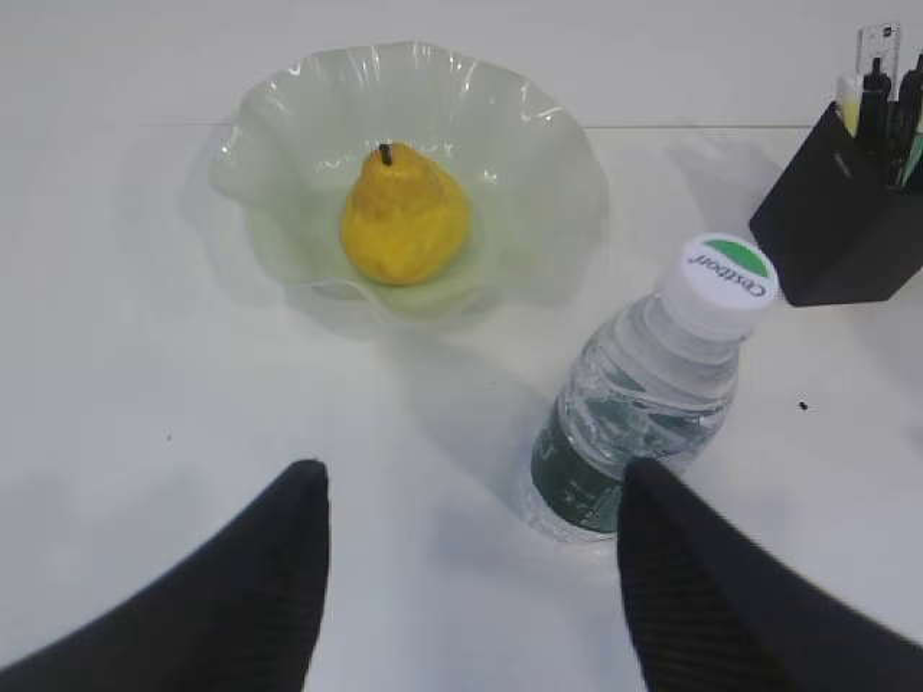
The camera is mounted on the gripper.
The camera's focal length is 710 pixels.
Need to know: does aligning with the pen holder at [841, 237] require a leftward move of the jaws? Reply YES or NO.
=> NO
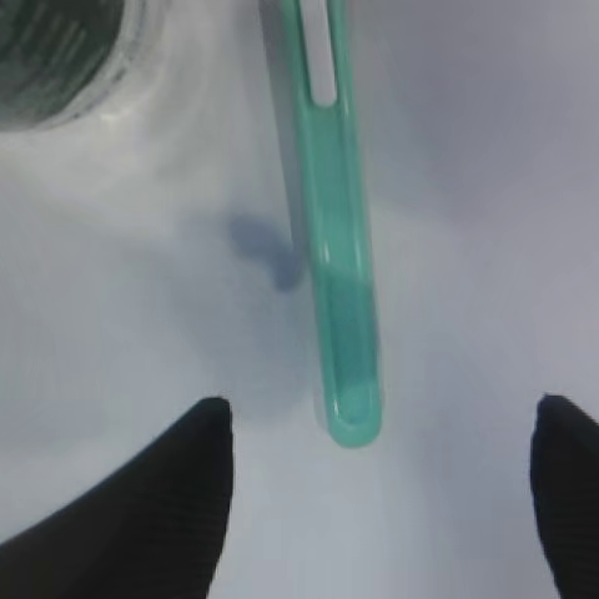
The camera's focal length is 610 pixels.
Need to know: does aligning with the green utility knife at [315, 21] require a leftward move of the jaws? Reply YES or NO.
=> YES
